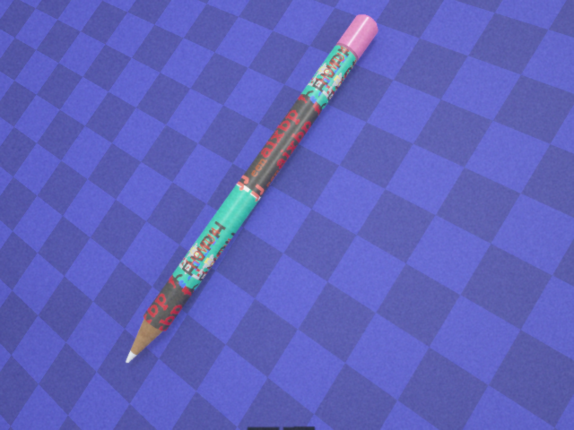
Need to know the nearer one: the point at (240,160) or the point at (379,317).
The point at (379,317)
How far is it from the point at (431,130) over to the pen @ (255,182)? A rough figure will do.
Approximately 2 inches
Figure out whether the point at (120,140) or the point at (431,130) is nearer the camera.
The point at (431,130)
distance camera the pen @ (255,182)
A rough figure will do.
Approximately 5 inches
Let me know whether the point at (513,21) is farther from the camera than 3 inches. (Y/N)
Y
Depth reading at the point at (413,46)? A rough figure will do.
Approximately 6 inches
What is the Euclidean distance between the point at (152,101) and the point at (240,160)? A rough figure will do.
Approximately 2 inches
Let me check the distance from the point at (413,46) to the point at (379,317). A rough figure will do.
Approximately 3 inches
